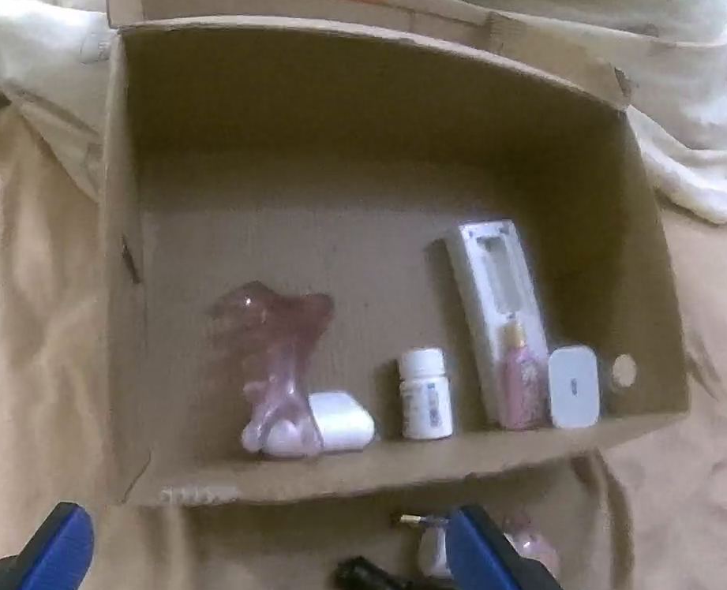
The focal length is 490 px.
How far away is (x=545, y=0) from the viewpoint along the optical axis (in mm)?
408

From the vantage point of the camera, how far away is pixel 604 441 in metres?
0.192

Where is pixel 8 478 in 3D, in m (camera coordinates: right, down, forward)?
(-0.179, 0.089, 0.185)

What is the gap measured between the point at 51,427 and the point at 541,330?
0.288 metres

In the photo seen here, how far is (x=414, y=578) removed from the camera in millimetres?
219

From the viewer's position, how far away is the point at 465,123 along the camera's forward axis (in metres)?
0.277

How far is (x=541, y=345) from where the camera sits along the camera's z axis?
0.287 m

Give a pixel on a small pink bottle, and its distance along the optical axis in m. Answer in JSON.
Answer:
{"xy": [519, 380], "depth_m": 0.257}

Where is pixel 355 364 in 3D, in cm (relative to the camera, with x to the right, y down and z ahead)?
(-0.4, 3.7, 26.1)

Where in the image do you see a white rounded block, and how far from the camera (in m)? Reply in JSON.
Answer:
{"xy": [574, 389], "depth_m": 0.241}

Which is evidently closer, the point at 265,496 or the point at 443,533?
the point at 265,496

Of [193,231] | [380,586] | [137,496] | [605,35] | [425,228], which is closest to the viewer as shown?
[137,496]

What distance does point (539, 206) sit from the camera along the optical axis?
34.0 centimetres

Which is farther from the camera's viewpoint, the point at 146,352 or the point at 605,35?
the point at 605,35

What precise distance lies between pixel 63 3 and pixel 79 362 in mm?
273

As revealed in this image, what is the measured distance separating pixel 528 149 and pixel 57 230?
0.313 metres

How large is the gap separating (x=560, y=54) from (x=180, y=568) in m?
0.406

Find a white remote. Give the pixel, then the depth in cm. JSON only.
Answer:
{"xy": [494, 300], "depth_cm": 28.3}

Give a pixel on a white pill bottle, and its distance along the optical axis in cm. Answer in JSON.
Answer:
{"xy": [426, 393], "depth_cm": 24.8}

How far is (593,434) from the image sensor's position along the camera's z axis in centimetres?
20.9

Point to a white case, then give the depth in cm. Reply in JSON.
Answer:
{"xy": [342, 423], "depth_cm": 21.7}

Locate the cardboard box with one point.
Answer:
(126, 308)

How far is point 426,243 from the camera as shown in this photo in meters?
0.300
